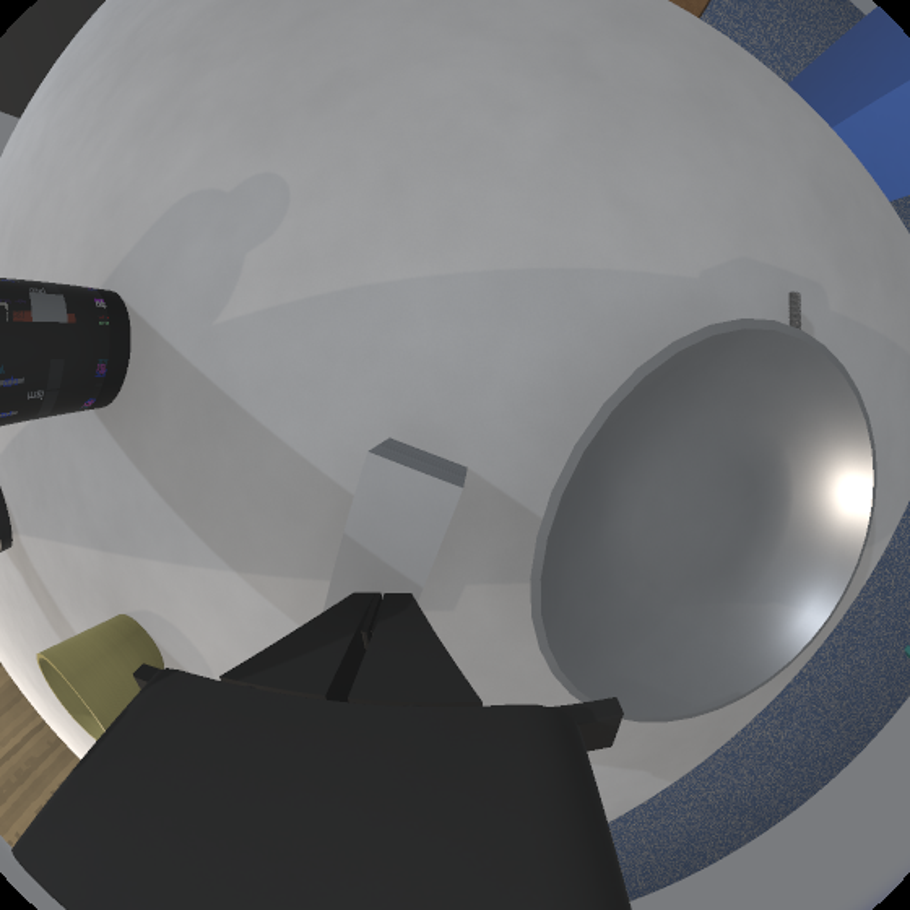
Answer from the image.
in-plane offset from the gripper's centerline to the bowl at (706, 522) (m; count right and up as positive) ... +0.125, +0.017
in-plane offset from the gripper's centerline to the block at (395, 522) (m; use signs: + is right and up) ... +0.005, +0.027
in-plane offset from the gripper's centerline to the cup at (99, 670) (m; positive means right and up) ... -0.182, -0.077
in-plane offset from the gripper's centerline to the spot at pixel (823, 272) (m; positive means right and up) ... +0.198, +0.135
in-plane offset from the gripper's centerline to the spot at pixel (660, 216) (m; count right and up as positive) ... +0.102, +0.138
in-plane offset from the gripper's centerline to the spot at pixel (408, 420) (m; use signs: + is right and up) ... +0.006, +0.055
